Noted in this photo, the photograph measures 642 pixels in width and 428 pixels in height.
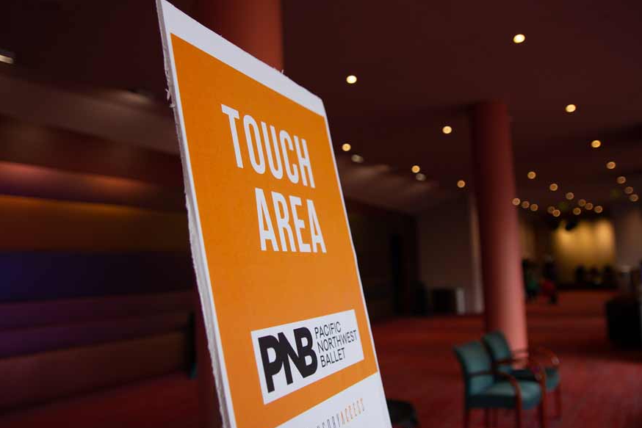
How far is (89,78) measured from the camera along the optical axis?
254 inches

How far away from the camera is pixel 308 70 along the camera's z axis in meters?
6.50

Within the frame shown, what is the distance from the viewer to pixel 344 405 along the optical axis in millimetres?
1517

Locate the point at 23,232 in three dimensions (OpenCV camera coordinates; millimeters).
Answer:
(-3749, 232, 6906)

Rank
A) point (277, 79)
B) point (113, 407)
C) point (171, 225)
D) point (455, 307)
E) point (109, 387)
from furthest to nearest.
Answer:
point (455, 307) > point (171, 225) > point (109, 387) > point (113, 407) > point (277, 79)

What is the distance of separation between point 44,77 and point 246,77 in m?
6.11

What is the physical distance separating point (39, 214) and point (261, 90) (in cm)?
661

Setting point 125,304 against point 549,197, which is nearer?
point 125,304

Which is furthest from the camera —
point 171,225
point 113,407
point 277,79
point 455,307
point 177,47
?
point 455,307

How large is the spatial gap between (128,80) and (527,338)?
30.1ft

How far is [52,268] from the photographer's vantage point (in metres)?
7.29

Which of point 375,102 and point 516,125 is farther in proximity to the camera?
point 516,125

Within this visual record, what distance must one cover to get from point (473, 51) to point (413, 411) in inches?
152

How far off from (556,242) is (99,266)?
26.5m

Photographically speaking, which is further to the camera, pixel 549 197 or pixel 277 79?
pixel 549 197

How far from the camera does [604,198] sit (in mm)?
22381

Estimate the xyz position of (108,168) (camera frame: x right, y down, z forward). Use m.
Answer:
(-3.09, -0.66, 7.97)

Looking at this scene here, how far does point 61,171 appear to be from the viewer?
287 inches

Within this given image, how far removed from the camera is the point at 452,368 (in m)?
8.61

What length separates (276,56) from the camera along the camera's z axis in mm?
2665

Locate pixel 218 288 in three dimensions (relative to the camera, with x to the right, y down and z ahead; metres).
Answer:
(-0.21, 0.15, 1.13)

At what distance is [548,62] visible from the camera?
6.54 metres

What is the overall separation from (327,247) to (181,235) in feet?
27.2
